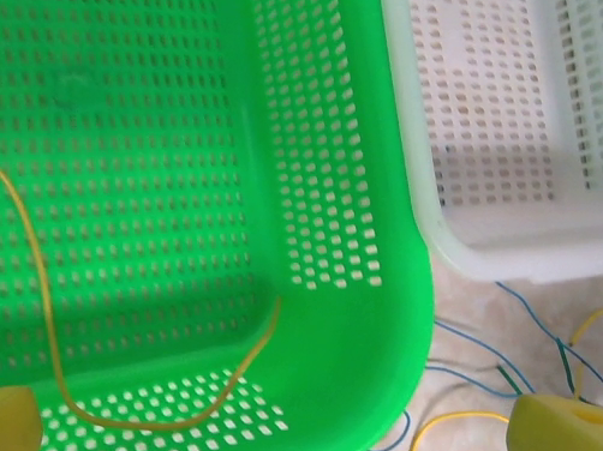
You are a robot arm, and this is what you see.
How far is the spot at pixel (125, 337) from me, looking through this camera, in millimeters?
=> 238 millimeters
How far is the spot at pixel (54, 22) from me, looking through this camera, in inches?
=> 9.6 inches
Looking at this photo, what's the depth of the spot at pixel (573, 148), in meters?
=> 0.382 meters
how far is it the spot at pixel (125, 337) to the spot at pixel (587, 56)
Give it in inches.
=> 15.2 inches
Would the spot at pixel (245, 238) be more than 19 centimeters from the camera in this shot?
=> yes
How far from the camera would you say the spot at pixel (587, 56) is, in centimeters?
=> 37.4 centimeters
